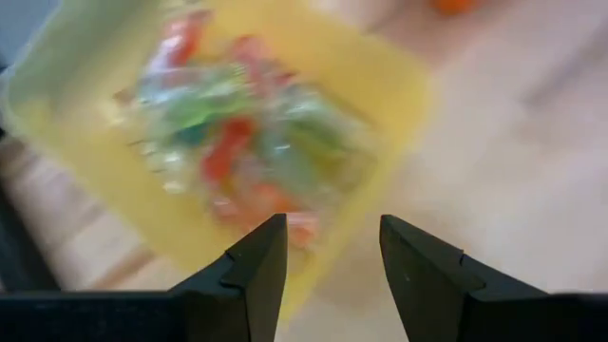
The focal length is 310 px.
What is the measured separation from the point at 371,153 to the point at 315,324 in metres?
0.10

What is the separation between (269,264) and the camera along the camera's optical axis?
75 mm

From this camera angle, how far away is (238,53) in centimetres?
20.3

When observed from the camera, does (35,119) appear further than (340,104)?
Yes

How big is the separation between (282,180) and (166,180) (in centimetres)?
8.0

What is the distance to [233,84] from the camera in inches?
7.77

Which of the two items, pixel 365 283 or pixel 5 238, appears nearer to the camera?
pixel 365 283

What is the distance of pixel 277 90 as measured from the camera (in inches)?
7.65

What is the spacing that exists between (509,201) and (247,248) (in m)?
0.15

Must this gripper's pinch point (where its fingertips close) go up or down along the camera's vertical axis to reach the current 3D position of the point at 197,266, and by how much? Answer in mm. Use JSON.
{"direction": "down", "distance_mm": 39}

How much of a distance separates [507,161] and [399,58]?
86 mm

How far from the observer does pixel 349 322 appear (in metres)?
0.17

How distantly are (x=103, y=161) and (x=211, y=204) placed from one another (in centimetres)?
8.8

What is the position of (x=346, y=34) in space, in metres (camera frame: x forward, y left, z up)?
(0.195, -0.025, 0.089)

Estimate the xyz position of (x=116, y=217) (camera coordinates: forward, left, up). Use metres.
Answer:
(0.209, 0.130, -0.030)

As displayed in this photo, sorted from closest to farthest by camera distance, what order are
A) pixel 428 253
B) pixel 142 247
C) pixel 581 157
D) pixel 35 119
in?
pixel 428 253, pixel 581 157, pixel 142 247, pixel 35 119

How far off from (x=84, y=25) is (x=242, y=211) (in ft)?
0.62

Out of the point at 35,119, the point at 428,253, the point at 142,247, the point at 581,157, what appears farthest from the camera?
the point at 35,119

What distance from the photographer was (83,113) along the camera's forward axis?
22.1cm

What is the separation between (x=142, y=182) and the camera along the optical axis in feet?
0.67

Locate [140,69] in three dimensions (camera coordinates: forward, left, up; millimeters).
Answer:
(216, 118, 74)

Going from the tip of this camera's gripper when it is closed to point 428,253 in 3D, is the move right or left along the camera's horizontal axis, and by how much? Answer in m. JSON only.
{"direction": "right", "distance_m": 0.020}

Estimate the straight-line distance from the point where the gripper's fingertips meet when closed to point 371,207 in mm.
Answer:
76

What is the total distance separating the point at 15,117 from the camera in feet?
0.76

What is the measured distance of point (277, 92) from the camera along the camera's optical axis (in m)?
0.19

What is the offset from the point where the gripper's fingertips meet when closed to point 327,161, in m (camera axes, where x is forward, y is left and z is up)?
(0.077, -0.002, 0.027)

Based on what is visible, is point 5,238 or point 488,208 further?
point 5,238
